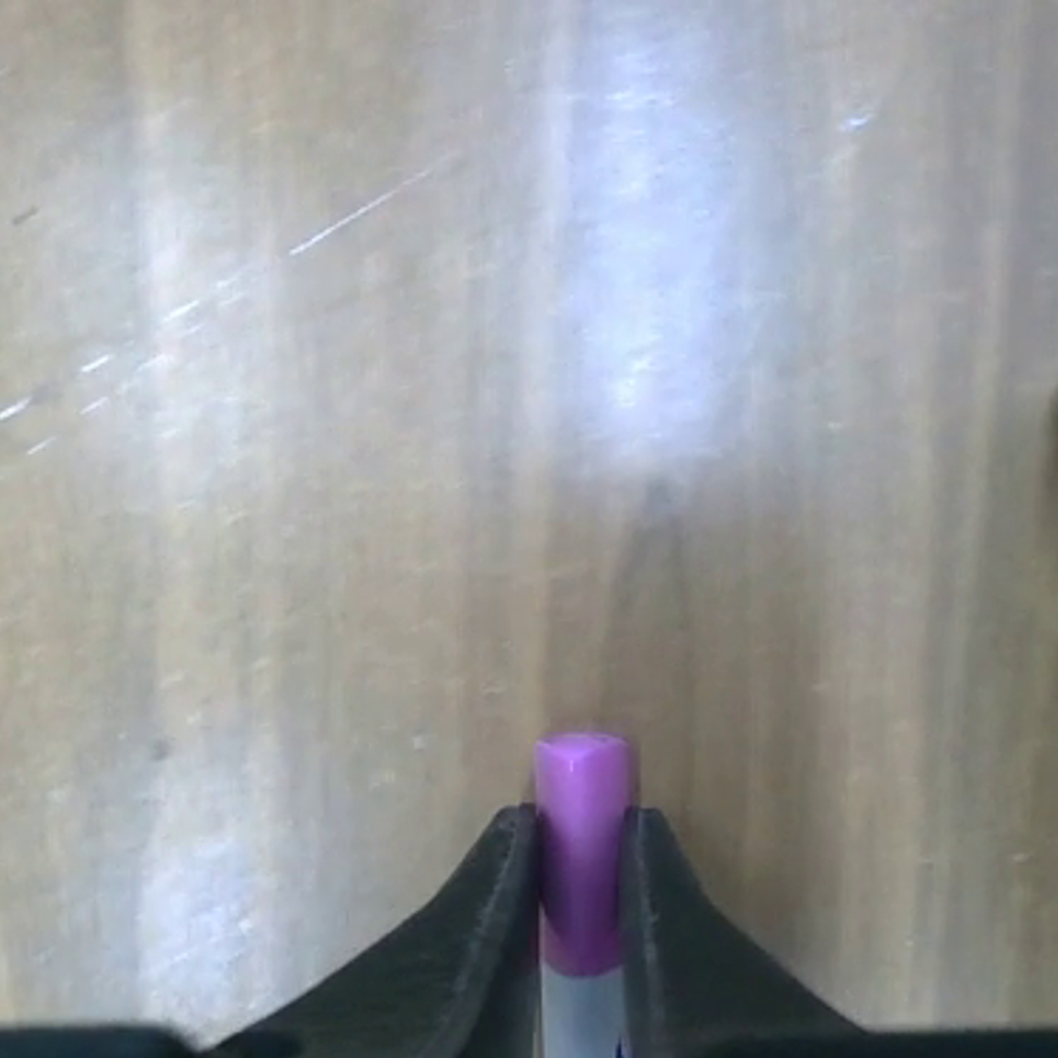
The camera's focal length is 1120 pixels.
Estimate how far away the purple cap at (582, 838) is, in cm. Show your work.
Real size ≈ 3.1 cm
Edge pixels: (582, 733), (582, 974)
Size in the image = 974 − 733 = 241 px
Distance = focal length × real size ÷ size in the image = 1120 × 3.1 ÷ 241 = 14.4 cm
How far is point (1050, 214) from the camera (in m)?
0.14
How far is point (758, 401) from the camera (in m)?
0.15
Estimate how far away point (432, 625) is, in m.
0.15
